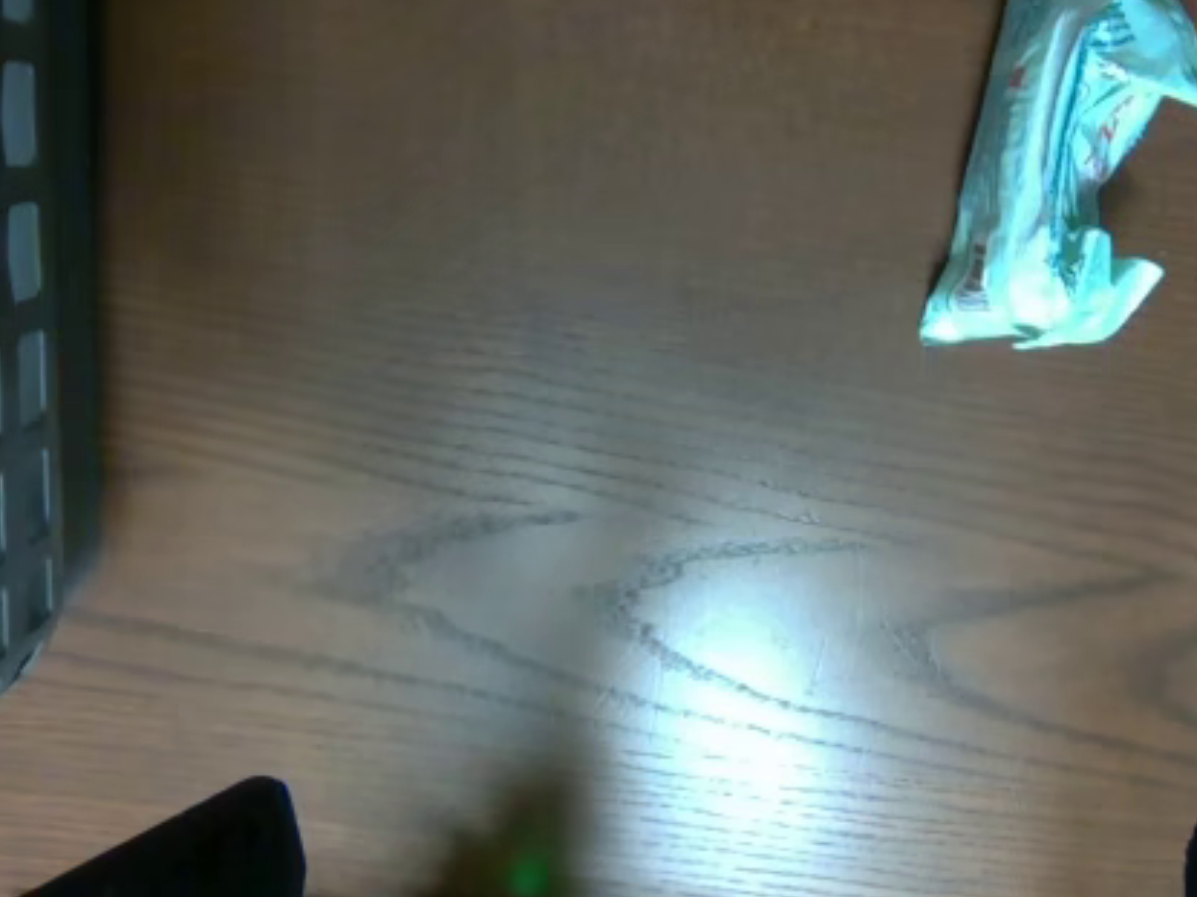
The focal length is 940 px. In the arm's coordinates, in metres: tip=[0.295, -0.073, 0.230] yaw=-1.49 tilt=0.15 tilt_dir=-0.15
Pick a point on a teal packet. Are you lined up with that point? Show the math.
Teal packet: pixel (1100, 56)
Where the gripper would land: (715, 388)
Gap right in the picture ~ 0.101 m
Gap up in the picture ~ 0.101 m
Picture right, in the arm's axes = (cos(yaw), sin(yaw)) = (cos(-1.49), sin(-1.49)) = (0.081, -0.997)
Picture up, in the arm's axes = (-sin(yaw), cos(yaw)) = (0.997, 0.081)
Move = gap right * picture right + gap up * picture up = 0.101 * (0.081, -0.997) + 0.101 * (0.997, 0.081) = (0.109, -0.093) m
Goal = tip + move = (0.295, -0.073) + (0.109, -0.093) = (0.404, -0.166) m
Length of the move = sqrt(0.109**2 + (-0.093)**2) = 0.143 m
Lined up (within 0.02 m)? 0.143 >= 0.02, so no
